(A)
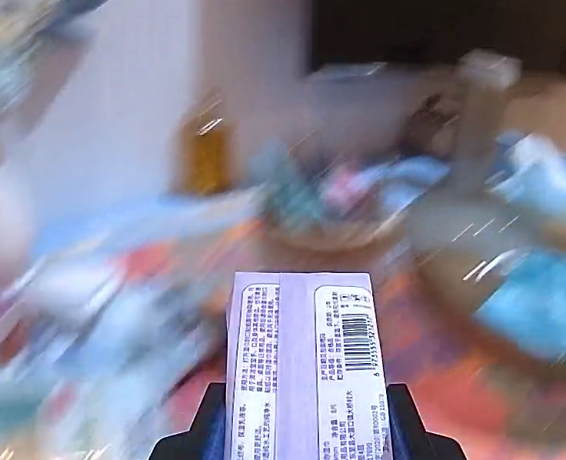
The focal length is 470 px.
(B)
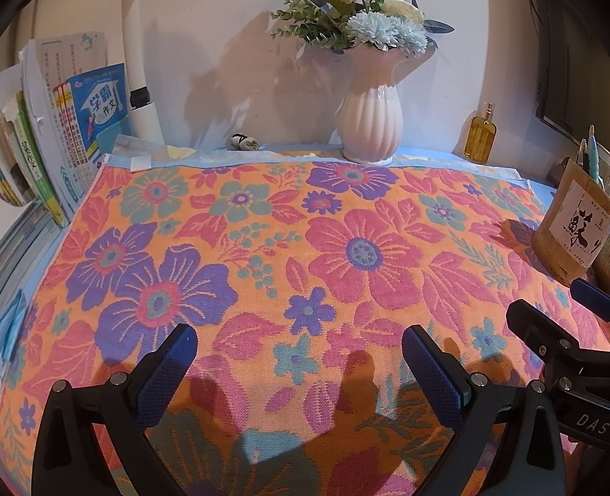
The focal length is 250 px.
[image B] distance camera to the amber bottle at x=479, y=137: 15 inches
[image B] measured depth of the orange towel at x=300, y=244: 8 inches
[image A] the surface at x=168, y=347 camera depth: 12 inches
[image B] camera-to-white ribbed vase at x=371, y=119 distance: 11 inches
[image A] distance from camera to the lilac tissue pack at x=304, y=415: 4 inches
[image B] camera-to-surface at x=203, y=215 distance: 9 inches
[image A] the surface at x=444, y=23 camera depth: 23 inches
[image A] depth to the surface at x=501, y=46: 27 inches
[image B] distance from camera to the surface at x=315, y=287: 7 inches
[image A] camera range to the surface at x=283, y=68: 24 inches
